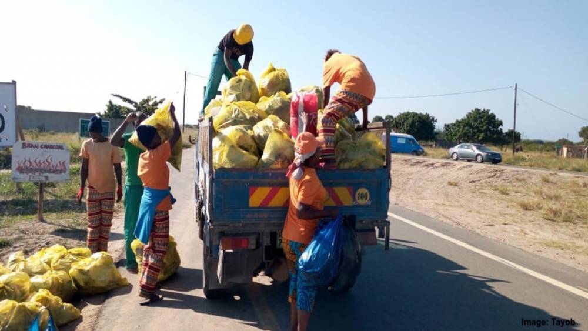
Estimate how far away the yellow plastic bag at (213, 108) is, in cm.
616.8
